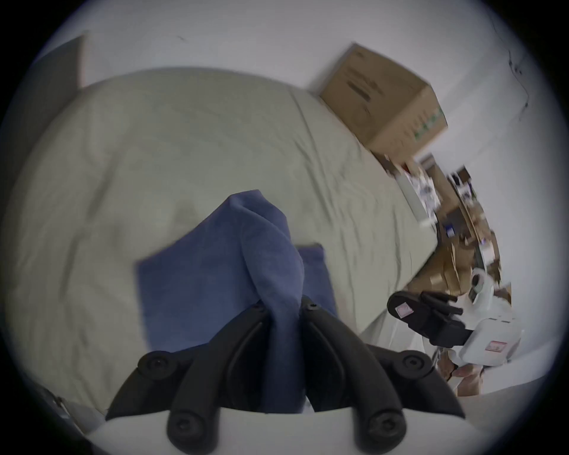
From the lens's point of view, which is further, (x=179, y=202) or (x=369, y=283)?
(x=369, y=283)

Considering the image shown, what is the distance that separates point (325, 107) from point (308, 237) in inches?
36.89

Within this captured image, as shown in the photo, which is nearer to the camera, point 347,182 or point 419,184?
point 347,182

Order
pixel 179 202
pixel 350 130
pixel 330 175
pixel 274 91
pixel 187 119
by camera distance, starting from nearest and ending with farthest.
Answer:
pixel 179 202 → pixel 187 119 → pixel 330 175 → pixel 274 91 → pixel 350 130

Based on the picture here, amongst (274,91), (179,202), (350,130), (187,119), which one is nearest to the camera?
(179,202)

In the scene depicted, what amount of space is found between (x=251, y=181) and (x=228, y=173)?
0.047 metres

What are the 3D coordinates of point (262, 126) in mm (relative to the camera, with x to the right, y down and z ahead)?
(-64, -287, 418)

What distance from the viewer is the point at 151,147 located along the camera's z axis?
238 mm

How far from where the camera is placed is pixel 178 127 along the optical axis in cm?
28.8

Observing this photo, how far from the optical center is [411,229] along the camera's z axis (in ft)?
1.959

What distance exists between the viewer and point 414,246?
0.546 m

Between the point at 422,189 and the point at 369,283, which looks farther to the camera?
the point at 422,189

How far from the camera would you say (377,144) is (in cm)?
73.7

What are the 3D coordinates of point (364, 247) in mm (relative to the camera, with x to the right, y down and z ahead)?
(192, 47, 377)

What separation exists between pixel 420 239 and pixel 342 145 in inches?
21.44

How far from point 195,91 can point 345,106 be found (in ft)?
2.500

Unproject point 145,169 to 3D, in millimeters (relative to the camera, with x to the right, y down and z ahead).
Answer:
(-244, -103, 217)

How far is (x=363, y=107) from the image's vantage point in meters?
0.660

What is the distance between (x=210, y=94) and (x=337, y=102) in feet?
2.393

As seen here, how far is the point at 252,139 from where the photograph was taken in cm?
37.2

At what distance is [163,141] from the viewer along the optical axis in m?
0.257

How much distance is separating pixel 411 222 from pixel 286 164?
63.9 cm

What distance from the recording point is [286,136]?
445 mm
